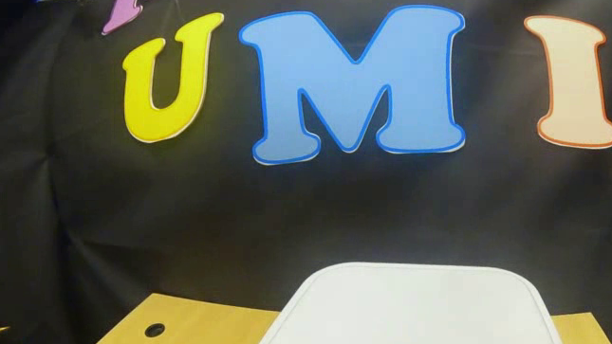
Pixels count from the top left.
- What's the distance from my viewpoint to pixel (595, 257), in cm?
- 38.6 cm
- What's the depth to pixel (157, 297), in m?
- 0.706 m
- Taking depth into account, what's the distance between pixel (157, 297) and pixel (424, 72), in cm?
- 84.4 cm
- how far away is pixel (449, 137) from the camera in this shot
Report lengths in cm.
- 44.5 cm
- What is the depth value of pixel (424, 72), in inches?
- 17.4 in
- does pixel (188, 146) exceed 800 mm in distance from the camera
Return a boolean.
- false
